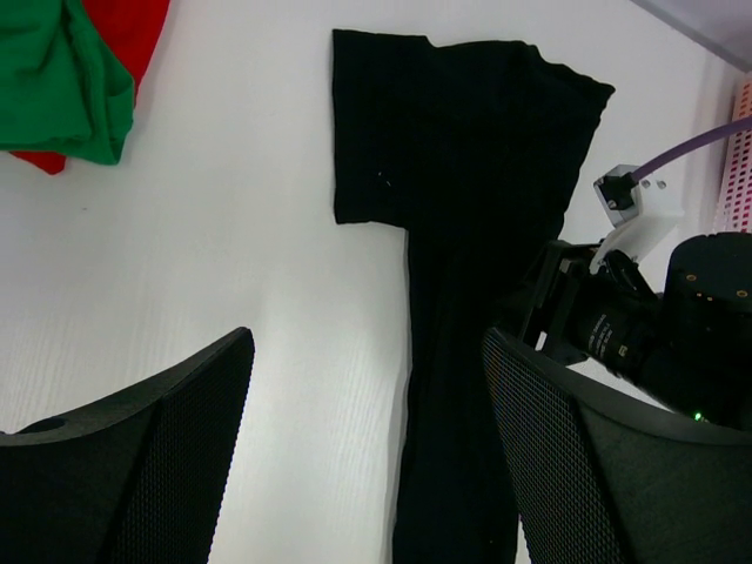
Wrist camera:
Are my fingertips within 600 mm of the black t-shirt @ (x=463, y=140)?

yes

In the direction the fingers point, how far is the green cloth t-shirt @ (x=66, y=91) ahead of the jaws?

about 193 mm

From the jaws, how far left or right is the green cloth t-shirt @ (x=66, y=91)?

188 mm left

